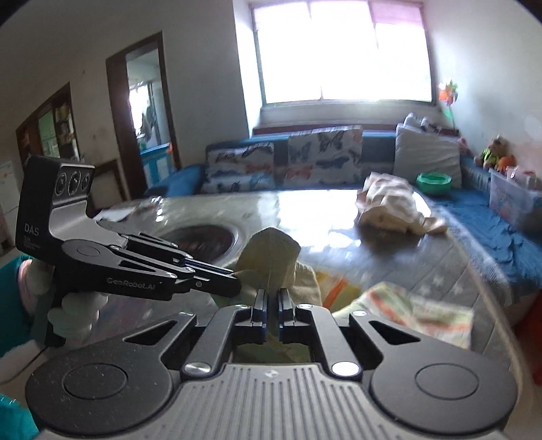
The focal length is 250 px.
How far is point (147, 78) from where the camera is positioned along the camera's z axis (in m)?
3.48

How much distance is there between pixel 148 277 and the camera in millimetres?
149

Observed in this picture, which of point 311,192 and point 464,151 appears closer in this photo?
point 311,192

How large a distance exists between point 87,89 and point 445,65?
4.20 metres

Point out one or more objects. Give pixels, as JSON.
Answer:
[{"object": "green fabric", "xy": [271, 257]}]

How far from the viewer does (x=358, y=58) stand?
220.0 cm

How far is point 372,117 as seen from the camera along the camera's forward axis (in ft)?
7.70

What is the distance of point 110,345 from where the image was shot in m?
0.06

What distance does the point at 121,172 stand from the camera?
2.61 meters

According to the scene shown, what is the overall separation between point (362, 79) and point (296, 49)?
0.83 meters

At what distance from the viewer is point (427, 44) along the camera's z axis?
1848 mm

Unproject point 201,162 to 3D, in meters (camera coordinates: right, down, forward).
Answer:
(-0.695, -0.713, 2.363)

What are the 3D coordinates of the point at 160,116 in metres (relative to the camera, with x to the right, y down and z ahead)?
(-2.023, -2.154, 3.894)

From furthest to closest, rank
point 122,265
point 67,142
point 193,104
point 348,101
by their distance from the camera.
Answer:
point 67,142
point 348,101
point 193,104
point 122,265

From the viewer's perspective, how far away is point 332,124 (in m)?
2.23

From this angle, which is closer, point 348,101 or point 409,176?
point 409,176

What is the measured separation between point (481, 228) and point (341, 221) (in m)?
0.99

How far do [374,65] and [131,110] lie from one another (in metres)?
2.90
